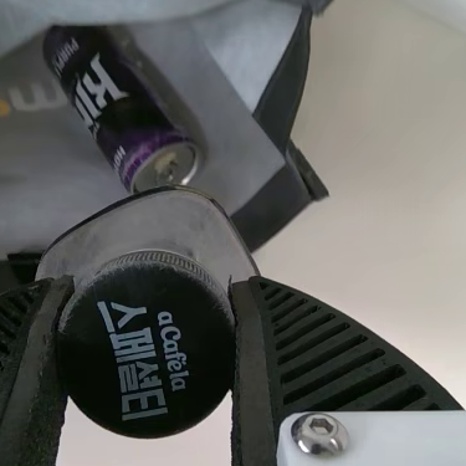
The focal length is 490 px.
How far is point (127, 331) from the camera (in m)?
0.097
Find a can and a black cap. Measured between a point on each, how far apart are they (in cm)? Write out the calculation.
Can: at (152, 153), depth ≈ 29.9 cm
Black cap: at (146, 348), depth ≈ 9.8 cm
Gap in the image plane ≈ 8.3 cm
Depth gap = 29.9 - 9.8 = 20.1 cm
Total distance = √(gap in the image plane² + depth gap²) = √(8.3² + 20.1²) = 21.7 cm
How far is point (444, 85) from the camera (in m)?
0.395
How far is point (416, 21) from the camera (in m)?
0.407
